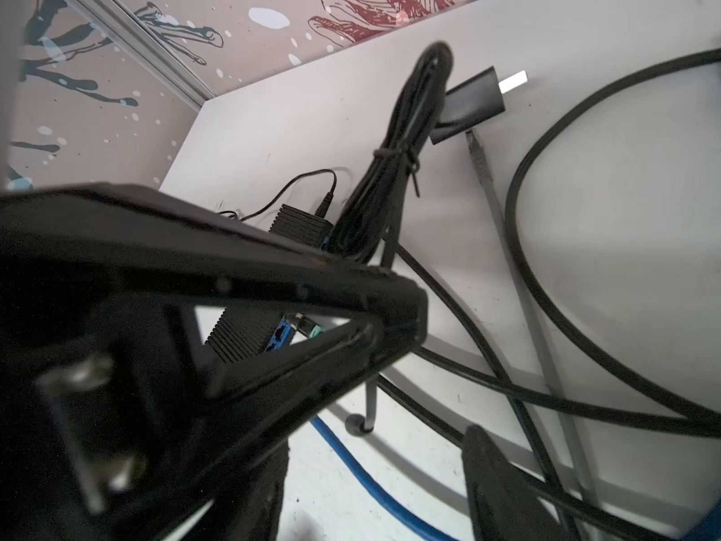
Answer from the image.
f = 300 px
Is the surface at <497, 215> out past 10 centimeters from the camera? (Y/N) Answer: Y.
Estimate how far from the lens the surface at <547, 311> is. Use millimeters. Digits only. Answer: 150
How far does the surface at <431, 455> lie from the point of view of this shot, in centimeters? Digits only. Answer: 16.9
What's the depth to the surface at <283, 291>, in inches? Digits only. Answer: 2.5
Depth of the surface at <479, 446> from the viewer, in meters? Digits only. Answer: 0.081
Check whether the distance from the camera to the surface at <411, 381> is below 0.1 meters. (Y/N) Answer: N.
